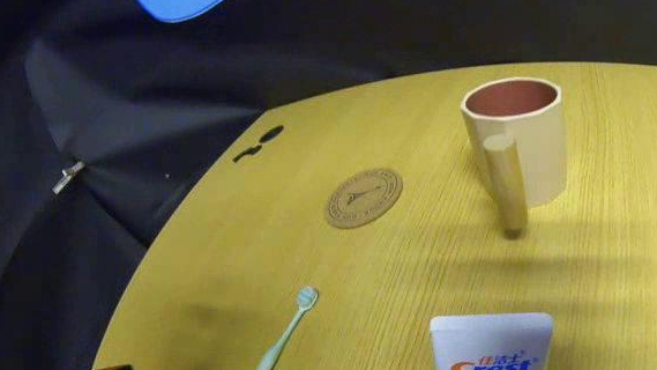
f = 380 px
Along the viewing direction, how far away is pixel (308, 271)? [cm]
35.9 cm

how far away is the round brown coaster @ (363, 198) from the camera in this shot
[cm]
40.3 cm

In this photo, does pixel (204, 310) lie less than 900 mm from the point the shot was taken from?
yes

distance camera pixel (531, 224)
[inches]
10.3 in

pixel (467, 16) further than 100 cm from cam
no

